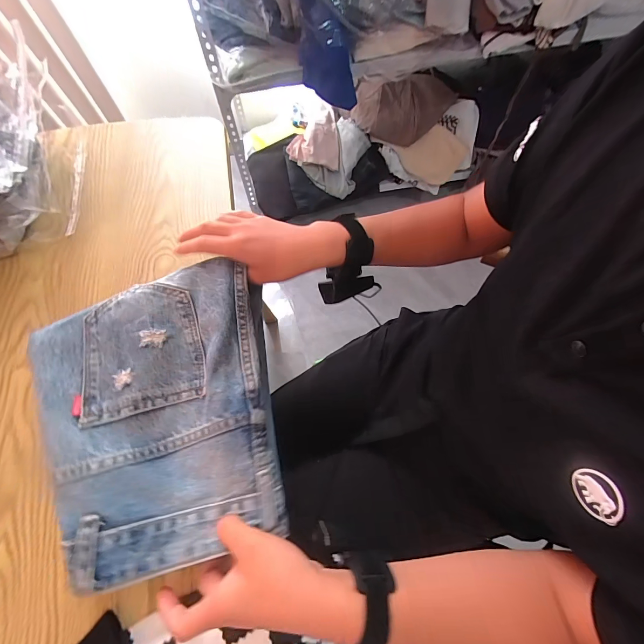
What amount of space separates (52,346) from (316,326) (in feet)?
2.712

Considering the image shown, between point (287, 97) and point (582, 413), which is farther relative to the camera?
point (287, 97)

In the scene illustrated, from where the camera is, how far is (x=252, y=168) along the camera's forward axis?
118.2cm

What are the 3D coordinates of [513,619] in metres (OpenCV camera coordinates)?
(0.154, 0.240, 0.261)

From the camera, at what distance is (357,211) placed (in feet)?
4.516

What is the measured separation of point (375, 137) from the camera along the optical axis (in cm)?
117.1

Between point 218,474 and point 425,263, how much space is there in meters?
0.353

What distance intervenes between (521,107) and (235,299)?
1493mm

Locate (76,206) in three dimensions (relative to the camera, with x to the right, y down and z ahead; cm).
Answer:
(-37.6, -17.7, 49.6)

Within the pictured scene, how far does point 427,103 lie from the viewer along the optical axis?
1165mm

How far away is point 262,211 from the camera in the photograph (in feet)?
4.177

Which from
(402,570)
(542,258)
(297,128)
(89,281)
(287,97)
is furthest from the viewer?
(297,128)

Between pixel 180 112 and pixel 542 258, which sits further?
pixel 180 112

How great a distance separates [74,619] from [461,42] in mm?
1274

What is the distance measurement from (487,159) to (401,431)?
120.4 cm

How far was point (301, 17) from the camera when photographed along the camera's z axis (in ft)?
2.323

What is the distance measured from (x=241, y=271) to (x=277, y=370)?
2.871 ft

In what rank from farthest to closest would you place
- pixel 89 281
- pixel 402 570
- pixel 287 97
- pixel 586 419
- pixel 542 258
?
pixel 287 97 → pixel 89 281 → pixel 402 570 → pixel 542 258 → pixel 586 419

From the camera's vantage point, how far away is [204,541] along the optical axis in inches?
11.68

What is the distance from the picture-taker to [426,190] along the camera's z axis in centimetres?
131.1

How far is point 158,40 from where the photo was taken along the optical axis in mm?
911

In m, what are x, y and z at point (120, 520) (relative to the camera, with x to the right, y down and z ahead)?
(-0.180, 0.177, 0.289)
